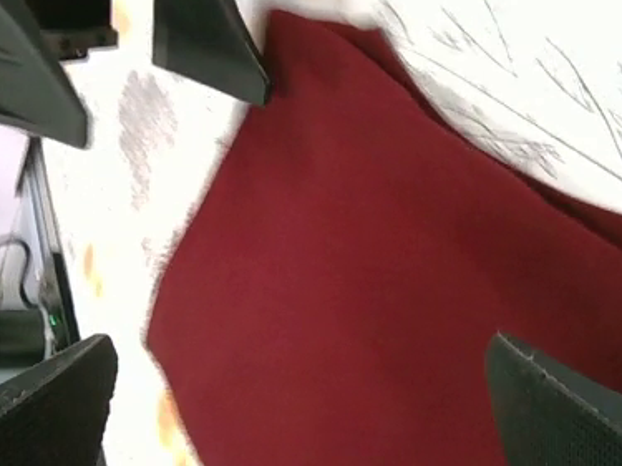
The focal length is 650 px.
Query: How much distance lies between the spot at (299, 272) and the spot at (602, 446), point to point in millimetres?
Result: 185
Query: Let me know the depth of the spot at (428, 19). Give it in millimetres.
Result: 249
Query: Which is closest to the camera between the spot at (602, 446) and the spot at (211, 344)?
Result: spot at (602, 446)
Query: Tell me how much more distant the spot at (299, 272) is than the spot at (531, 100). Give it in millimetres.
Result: 63
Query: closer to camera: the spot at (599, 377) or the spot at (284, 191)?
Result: spot at (599, 377)
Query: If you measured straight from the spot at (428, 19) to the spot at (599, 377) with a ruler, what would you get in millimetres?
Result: 148
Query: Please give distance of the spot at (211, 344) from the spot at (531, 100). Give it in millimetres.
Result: 187
